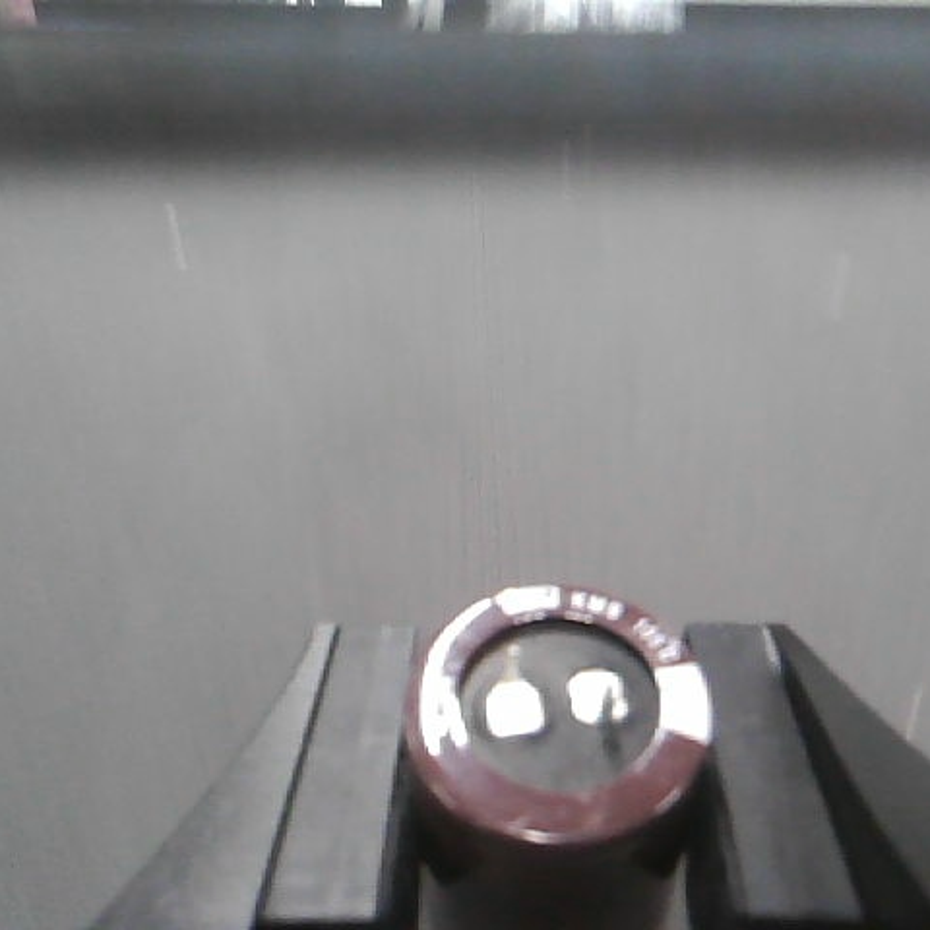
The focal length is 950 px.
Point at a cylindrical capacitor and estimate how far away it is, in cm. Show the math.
Position in the image: (557, 725)
Endpoints: (409, 757), (704, 757)
Apparent span = 704 − 409 = 295 px
Real span ≈ 2.7 cm
Depth = focal length × real span / apparent span = 950 × 2.7 / 295 = 8.7 cm
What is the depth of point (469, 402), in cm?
32.6
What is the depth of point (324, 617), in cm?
23.8
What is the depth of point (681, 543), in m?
0.27
